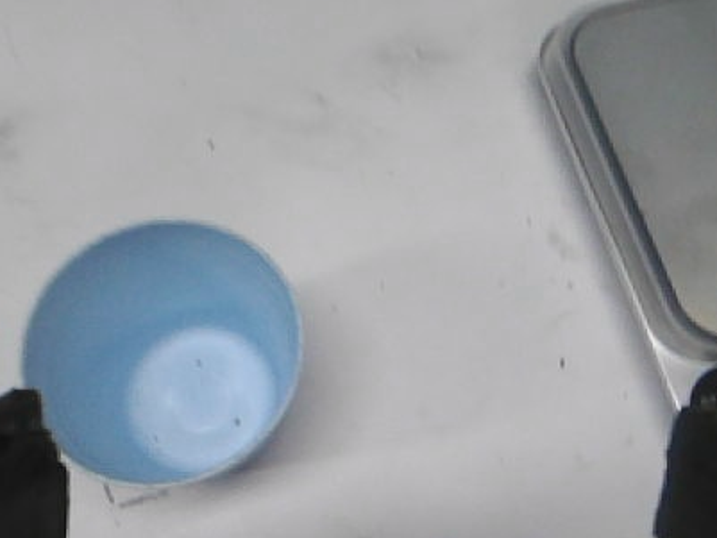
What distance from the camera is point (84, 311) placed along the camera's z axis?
265mm

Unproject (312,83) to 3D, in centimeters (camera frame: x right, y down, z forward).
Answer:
(-1.9, -7.7, 36.1)

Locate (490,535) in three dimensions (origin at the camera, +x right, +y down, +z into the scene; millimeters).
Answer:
(46, 92, 304)

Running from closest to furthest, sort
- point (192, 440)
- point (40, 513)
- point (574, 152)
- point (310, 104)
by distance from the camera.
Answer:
point (40, 513)
point (192, 440)
point (574, 152)
point (310, 104)

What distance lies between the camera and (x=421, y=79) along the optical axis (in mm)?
364

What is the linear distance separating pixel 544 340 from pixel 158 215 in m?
0.155

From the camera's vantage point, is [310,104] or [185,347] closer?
[185,347]

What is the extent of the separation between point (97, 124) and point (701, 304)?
237 millimetres

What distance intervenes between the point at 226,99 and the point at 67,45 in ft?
0.229

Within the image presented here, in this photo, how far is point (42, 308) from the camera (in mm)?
243

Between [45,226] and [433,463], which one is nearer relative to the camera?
[433,463]

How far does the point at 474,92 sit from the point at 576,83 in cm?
5.1

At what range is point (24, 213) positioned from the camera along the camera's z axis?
337mm

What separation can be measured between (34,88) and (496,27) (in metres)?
0.192

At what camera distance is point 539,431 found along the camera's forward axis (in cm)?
31.7

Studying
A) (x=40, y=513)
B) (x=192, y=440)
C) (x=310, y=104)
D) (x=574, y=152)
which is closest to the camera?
(x=40, y=513)

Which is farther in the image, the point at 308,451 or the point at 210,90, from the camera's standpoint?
the point at 210,90

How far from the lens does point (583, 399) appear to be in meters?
0.321

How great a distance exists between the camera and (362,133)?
354 millimetres

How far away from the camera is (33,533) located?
0.092m

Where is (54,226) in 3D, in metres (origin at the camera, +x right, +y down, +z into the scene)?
(-0.115, -0.016, 0.336)

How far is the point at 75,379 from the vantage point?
10.59 inches

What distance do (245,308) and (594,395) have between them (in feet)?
0.432
